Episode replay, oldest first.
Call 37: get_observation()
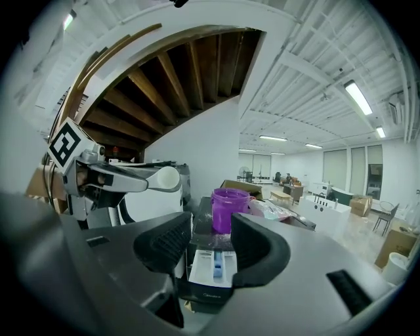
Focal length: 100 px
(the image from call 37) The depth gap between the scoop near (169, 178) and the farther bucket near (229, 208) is 0.15 m.
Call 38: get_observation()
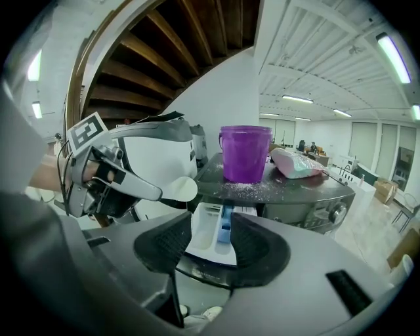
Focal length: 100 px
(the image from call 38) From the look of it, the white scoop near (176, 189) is 0.17 m from the camera.
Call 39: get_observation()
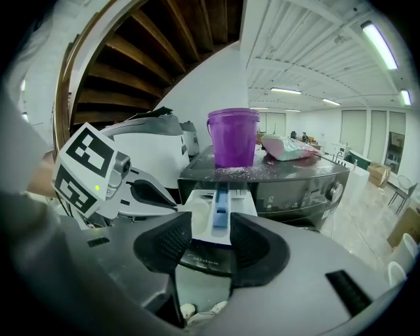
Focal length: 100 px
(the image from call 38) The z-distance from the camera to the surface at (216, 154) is 0.68 m.
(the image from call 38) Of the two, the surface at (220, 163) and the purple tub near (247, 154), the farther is the surface at (220, 163).
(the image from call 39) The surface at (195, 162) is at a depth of 0.37 m.
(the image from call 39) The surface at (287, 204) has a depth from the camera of 0.21 m.
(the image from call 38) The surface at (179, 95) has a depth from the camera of 1.42 m.
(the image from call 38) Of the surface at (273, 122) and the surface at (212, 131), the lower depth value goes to the surface at (212, 131).
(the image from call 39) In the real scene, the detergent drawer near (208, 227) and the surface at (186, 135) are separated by 1.07 m, point to point.
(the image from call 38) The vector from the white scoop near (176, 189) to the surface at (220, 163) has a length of 0.34 m.
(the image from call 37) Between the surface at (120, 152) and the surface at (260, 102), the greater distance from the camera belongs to the surface at (260, 102).
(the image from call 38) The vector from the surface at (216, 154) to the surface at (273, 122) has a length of 5.41 m.
